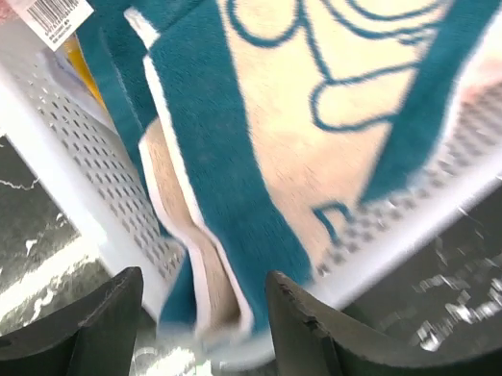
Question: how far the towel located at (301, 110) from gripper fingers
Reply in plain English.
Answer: Measured at the fingertips, my distance to the towel located at (301, 110) is 140 millimetres.

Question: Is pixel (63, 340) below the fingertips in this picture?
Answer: Yes.

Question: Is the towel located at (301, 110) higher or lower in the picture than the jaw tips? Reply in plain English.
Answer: In the picture, the towel located at (301, 110) appears higher than the jaw tips.

